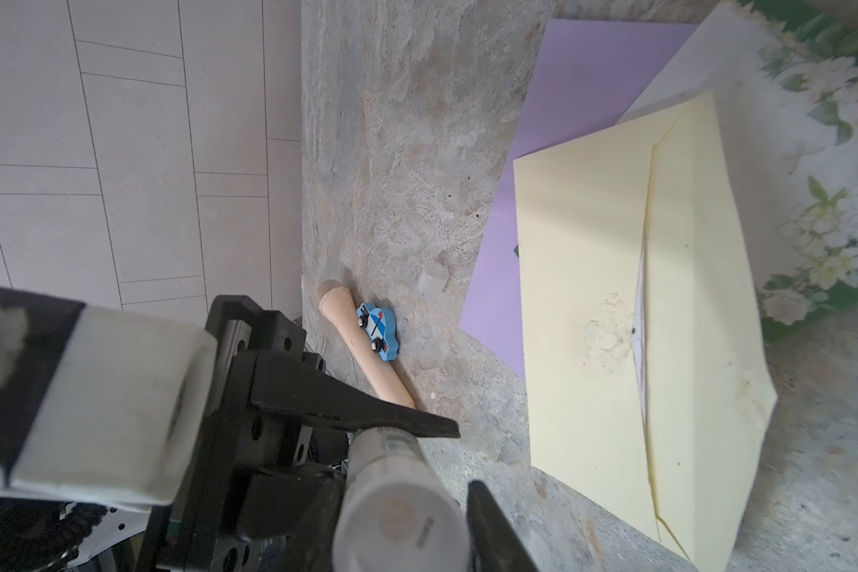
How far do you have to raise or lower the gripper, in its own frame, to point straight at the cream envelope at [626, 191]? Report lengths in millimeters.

Up by 42 mm.

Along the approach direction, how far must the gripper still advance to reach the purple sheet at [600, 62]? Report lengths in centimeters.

About 18.4 cm.

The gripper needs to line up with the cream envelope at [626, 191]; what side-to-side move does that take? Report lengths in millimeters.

Right by 128 mm.

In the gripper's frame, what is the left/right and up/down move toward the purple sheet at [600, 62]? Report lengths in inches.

Right by 4.7 in; up by 4.0 in.

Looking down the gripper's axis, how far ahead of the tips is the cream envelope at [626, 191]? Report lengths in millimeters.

About 140 mm.

